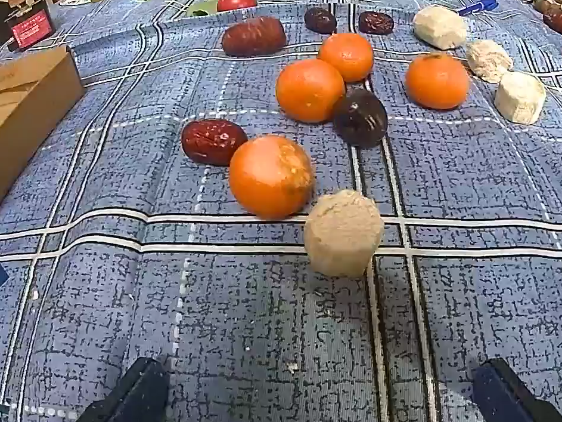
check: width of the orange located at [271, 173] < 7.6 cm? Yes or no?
yes

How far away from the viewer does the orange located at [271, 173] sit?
The orange located at [271, 173] lies at roughly 12.8 cm from the camera.

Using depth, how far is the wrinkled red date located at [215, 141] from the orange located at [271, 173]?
The real-world distance between the wrinkled red date located at [215, 141] and the orange located at [271, 173] is approximately 4.3 cm.

